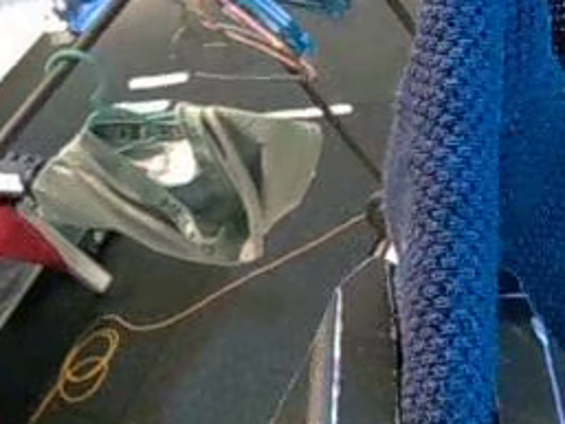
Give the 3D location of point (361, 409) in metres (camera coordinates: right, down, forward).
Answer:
(0.006, 0.016, 0.073)

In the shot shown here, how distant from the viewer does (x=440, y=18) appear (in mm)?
79

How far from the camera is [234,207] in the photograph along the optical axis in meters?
0.964

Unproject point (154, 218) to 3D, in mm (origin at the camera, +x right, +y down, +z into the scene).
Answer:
(-137, 6, 983)

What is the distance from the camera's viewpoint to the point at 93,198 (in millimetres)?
996

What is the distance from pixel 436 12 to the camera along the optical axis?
0.079 metres

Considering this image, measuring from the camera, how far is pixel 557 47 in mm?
96

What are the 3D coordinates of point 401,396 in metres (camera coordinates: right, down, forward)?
(0.010, 0.015, 0.073)

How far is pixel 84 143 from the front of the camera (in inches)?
38.32

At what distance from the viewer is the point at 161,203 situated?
972 millimetres

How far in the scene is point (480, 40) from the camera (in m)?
0.077

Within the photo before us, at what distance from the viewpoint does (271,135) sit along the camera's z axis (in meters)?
0.953
